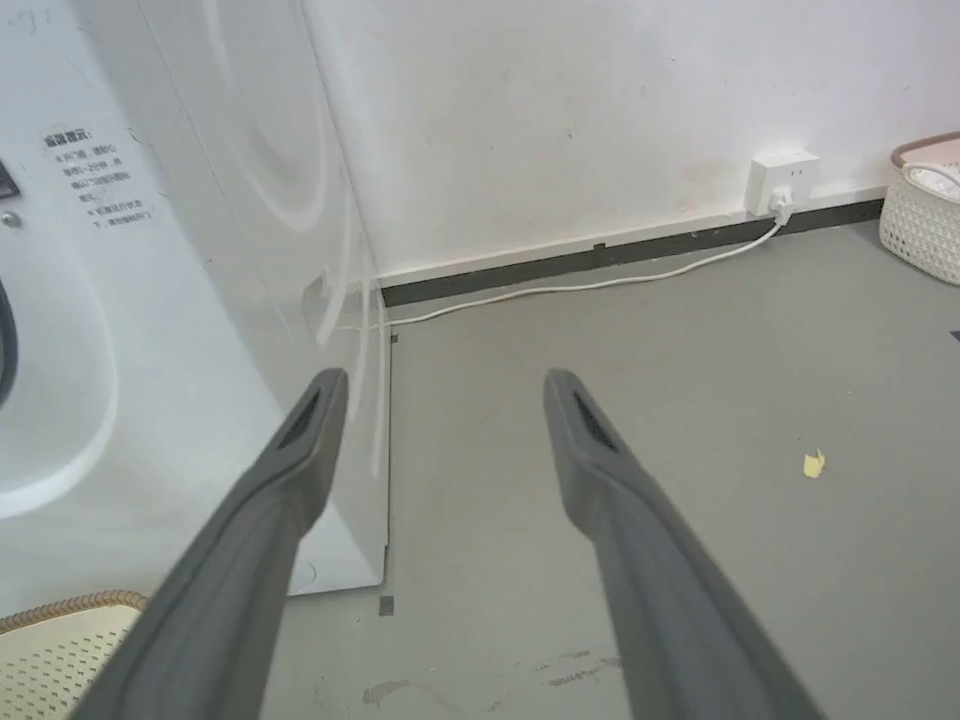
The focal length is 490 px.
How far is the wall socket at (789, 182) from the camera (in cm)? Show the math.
True size ~ 10.4 cm
Endpoints: (748, 182), (815, 182)
Size in the image = 815 - 748 = 67 px
Distance = focal length * true size / size in the image = 490 * 10.4 / 67 = 76.1 cm
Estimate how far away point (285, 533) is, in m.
0.075
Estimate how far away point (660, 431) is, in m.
0.620
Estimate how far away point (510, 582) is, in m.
0.518
